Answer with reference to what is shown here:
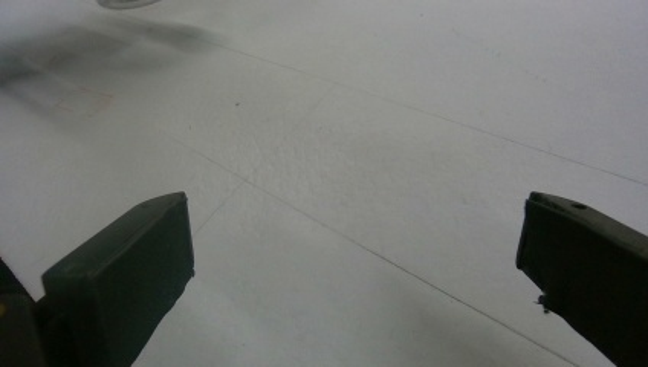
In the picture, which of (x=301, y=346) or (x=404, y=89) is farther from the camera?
(x=404, y=89)

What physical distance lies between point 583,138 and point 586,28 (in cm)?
10.3

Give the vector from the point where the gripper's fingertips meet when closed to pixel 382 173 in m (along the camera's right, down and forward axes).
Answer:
(0.023, -0.012, 0.063)

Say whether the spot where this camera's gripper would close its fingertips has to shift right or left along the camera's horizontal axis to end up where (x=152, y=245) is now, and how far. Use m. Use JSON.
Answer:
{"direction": "left", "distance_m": 0.046}

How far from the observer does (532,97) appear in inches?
7.54

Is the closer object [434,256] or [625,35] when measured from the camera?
[434,256]

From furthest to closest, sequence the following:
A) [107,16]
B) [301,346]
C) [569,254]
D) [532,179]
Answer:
[107,16]
[532,179]
[301,346]
[569,254]

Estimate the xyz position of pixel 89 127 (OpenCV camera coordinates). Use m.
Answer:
(-0.168, -0.040, 0.237)

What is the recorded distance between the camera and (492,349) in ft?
0.402

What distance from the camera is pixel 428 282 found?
140 mm

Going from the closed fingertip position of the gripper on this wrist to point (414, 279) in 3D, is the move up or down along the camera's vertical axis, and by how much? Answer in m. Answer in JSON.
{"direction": "down", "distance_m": 0.034}

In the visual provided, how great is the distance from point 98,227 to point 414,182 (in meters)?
0.173

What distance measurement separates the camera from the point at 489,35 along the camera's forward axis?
23.0 cm

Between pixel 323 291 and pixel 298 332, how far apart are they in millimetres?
19

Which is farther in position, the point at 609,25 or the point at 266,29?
the point at 266,29

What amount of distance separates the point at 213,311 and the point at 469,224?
12.2 cm

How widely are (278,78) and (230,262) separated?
13.7cm

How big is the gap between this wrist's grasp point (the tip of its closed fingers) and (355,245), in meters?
0.048

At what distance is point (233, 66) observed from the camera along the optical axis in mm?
254

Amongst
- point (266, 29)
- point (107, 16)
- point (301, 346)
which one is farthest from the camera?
point (107, 16)

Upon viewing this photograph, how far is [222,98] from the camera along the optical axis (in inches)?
9.17

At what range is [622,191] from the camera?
151 mm

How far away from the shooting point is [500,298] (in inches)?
5.19

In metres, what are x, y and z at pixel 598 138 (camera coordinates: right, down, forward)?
(0.141, -0.023, 0.169)

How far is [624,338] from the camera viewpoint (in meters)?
0.065

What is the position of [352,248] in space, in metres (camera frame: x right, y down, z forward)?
(0.013, 0.030, 0.154)

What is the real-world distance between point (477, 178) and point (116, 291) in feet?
0.517
